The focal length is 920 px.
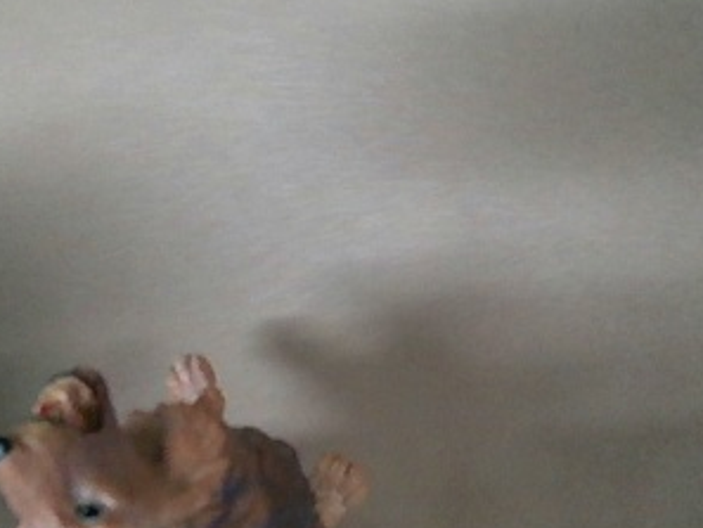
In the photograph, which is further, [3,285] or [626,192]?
[3,285]

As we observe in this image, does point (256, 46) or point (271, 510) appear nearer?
point (271, 510)

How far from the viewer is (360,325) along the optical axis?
18.4 cm

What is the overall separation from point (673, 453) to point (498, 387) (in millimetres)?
34

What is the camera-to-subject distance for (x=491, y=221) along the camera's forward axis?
176mm

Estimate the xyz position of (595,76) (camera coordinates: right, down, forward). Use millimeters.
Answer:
(43, -33, 169)

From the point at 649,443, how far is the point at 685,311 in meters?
0.026

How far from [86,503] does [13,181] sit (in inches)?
4.85

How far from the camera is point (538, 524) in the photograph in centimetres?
18.2

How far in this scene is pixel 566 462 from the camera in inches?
7.04

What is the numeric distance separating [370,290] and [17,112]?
0.085 metres

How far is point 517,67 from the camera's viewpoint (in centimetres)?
17.1

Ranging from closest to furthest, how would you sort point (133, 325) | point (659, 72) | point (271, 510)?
1. point (271, 510)
2. point (659, 72)
3. point (133, 325)

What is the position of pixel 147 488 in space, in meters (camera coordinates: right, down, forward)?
(-0.021, 0.023, 0.093)

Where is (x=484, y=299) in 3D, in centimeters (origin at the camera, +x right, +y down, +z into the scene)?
(2.5, 0.7, 17.8)

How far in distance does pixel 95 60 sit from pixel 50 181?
0.027 meters

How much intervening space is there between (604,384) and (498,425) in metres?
0.022

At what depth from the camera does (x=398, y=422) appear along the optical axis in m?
0.185

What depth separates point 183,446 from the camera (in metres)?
0.099

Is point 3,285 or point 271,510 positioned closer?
point 271,510

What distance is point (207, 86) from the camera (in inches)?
7.24

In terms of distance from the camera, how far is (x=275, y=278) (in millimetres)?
186

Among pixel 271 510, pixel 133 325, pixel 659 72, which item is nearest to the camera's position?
pixel 271 510
